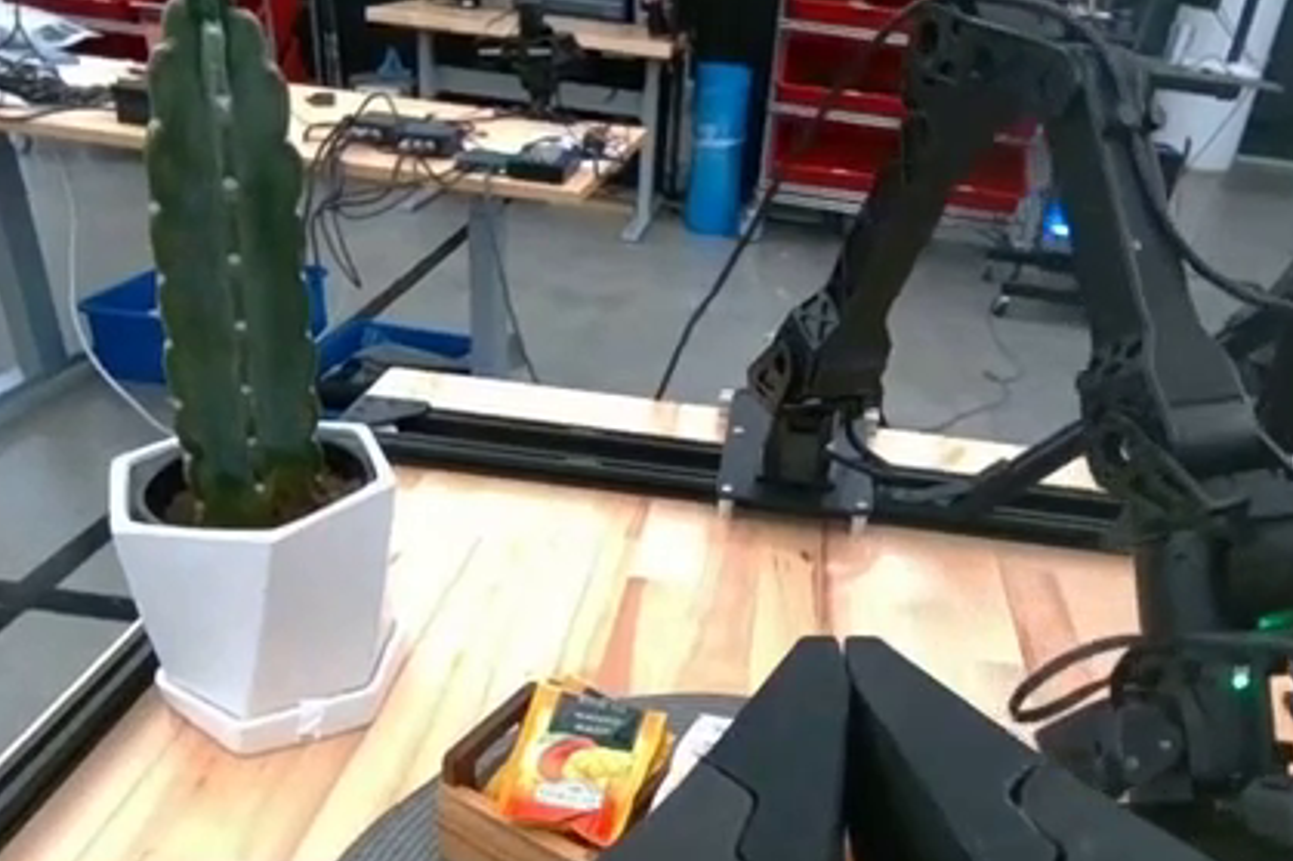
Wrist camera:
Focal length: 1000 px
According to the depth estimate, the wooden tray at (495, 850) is 46.0 cm from the camera.
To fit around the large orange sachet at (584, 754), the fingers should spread 6.4 cm.
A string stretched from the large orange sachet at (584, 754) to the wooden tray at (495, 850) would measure 5.9 cm.
